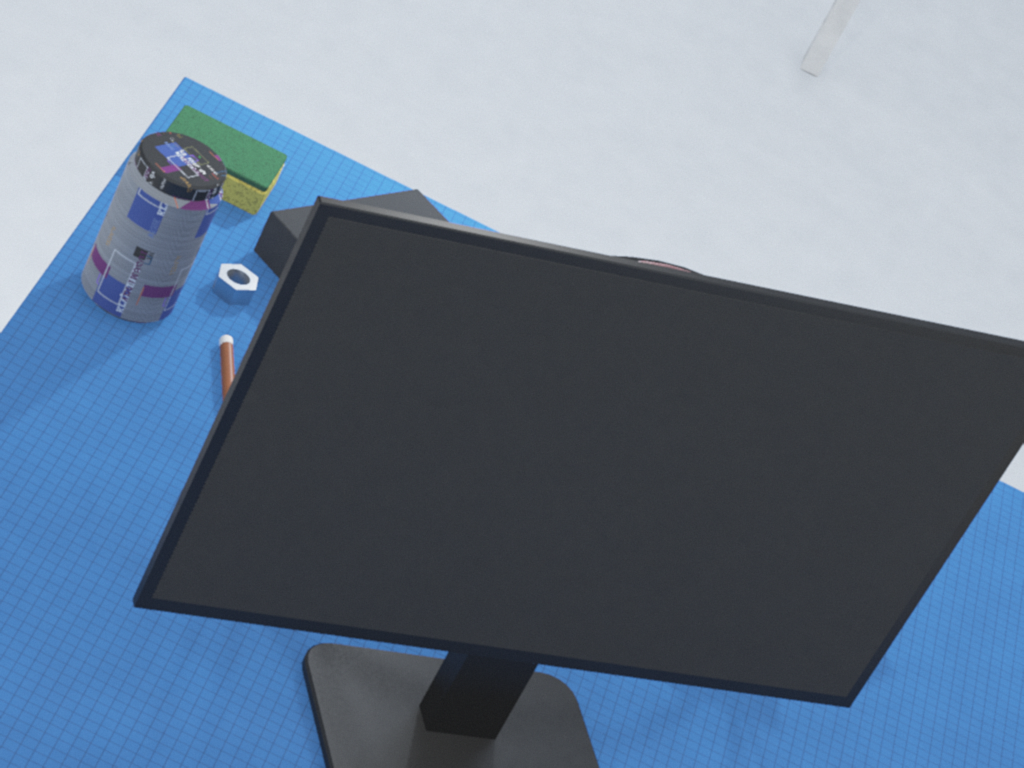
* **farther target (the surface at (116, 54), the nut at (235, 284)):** surface at (116, 54)
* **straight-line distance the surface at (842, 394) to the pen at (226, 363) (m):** 0.6
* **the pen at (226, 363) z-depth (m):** 2.4
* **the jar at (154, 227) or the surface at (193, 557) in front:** surface at (193, 557)
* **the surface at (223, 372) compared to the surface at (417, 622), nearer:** surface at (417, 622)
